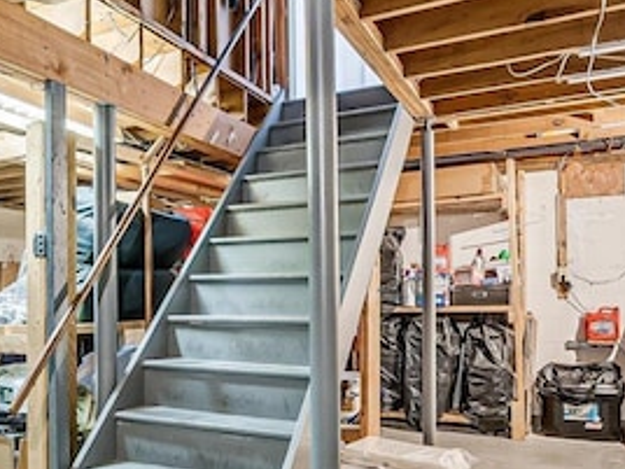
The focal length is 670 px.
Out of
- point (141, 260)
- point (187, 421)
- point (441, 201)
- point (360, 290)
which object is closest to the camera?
point (187, 421)

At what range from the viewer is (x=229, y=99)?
5.54 m

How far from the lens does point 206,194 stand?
246 inches

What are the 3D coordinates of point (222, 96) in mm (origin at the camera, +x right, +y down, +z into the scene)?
(-762, -1101, 5516)

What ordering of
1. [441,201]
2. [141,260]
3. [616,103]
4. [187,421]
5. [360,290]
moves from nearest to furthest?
[187,421]
[360,290]
[141,260]
[616,103]
[441,201]

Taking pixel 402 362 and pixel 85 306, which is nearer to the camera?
pixel 85 306

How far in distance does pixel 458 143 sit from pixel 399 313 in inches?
60.6

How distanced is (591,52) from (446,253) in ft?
10.6

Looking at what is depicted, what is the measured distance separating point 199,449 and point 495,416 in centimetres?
391

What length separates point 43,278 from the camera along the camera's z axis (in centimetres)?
307

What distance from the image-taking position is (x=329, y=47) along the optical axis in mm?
2698

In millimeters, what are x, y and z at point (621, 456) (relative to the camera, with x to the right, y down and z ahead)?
(2214, 1682, 5559)

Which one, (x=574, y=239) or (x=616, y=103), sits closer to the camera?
(x=616, y=103)

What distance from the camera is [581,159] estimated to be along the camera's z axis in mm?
6740

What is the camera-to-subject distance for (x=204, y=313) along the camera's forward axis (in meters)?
3.56

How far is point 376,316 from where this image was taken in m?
4.33

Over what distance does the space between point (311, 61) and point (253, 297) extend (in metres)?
1.30

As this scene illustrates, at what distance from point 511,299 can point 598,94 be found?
70.2 inches

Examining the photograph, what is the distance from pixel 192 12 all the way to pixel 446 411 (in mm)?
4038

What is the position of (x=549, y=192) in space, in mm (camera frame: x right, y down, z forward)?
(2040, -343, 6855)

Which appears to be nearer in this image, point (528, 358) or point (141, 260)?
point (141, 260)

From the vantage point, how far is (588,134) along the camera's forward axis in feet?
19.9

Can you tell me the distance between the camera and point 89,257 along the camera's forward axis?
3.76m
